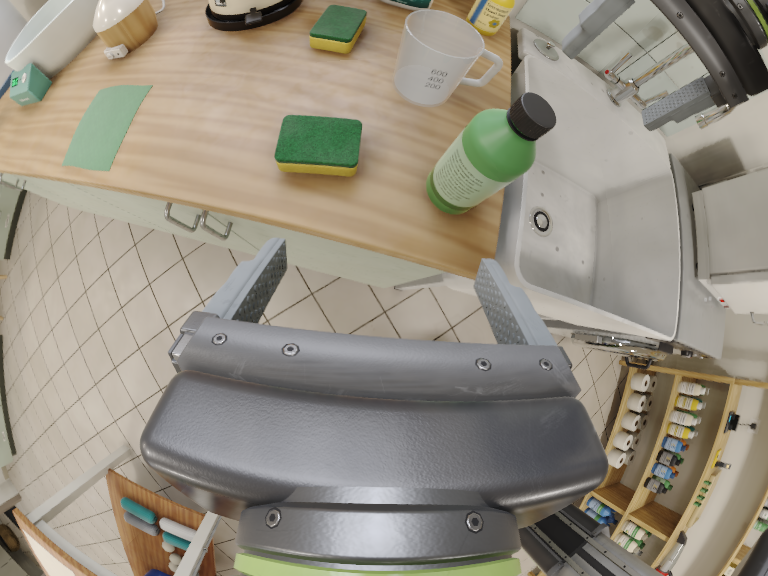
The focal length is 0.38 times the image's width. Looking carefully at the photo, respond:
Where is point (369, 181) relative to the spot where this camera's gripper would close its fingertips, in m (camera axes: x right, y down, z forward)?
(-0.017, -0.113, 0.169)

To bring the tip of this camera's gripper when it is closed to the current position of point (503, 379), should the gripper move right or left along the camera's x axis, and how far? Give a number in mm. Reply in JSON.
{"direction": "right", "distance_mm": 31}

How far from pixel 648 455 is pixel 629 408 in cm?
49.9

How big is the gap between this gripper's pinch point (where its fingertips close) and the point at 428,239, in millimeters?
191

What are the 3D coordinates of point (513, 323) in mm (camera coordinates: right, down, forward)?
(55, 15, 116)

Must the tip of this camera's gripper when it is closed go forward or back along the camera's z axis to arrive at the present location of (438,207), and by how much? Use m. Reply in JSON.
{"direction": "forward", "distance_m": 0.175}

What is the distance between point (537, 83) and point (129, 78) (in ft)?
2.65

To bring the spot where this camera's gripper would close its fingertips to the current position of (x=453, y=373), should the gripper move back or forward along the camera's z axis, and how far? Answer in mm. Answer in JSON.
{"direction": "back", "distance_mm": 94}

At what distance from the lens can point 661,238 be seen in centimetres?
52.4

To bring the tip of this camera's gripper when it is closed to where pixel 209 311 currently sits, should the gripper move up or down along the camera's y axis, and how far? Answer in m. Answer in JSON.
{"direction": "down", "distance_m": 0.023}

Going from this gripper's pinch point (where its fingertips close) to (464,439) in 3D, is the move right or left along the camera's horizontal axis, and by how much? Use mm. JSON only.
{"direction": "right", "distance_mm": 17}

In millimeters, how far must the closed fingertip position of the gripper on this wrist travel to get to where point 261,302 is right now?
71

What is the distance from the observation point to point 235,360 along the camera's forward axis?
0.211 feet

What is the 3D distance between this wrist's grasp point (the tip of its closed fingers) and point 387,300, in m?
1.04

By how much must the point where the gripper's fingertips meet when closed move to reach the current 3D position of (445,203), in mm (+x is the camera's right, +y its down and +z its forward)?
(71, -82, 155)

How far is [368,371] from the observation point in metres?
0.07

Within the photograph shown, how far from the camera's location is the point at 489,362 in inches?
2.89

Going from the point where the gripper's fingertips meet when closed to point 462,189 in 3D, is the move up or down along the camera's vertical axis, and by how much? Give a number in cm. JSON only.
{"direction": "up", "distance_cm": 8.4}

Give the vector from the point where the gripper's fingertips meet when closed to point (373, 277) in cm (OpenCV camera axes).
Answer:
(-3.0, -1.6, 66.7)

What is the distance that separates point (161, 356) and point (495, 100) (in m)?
1.47
